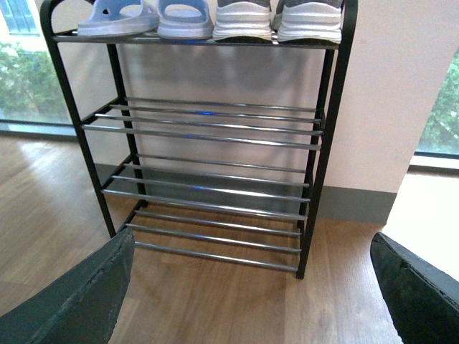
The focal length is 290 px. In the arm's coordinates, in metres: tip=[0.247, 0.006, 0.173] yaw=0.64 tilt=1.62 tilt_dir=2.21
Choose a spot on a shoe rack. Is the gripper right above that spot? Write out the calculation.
Shoe rack: at (323, 143)
Going straight down, the gripper lands: below the image
Gap right in the image: about 0.151 m
Gap up in the image: about 0.387 m
Image right, in the arm's axes = (cos(yaw), sin(yaw)) = (cos(0.64), sin(0.64)) = (0.802, 0.597)
Image up, in the arm's axes = (-sin(yaw), cos(yaw)) = (-0.597, 0.802)
Move = gap right * image right + gap up * image up = 0.151 * (0.802, 0.597) + 0.387 * (-0.597, 0.802) = (-0.110, 0.401) m
New position = tip + move = (0.247, 0.006) + (-0.110, 0.401) = (0.137, 0.407) m
Length of the move = sqrt((-0.110)^2 + 0.401^2) = 0.416 m
Lined up (within 0.02 m)? 0.416 >= 0.02, so no
